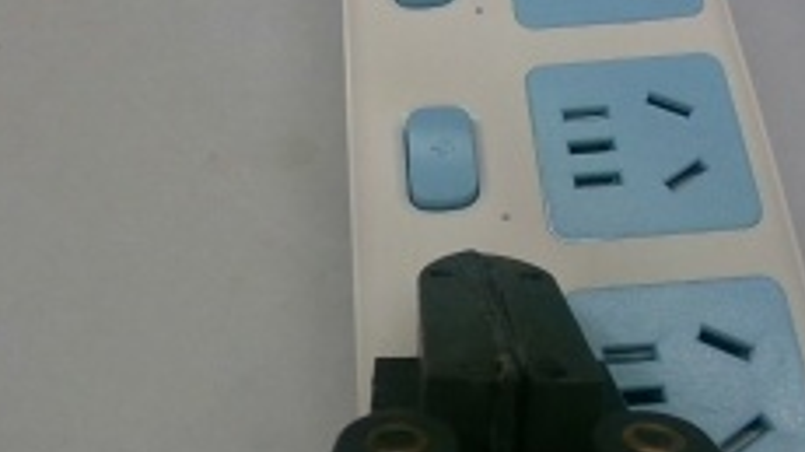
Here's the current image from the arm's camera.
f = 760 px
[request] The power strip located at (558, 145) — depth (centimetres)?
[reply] 12.6 cm
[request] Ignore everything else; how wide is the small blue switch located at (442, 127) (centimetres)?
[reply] 1.1 cm
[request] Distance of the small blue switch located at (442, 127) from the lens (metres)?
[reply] 0.127 m
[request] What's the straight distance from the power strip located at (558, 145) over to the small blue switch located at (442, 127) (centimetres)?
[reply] 1.9 cm
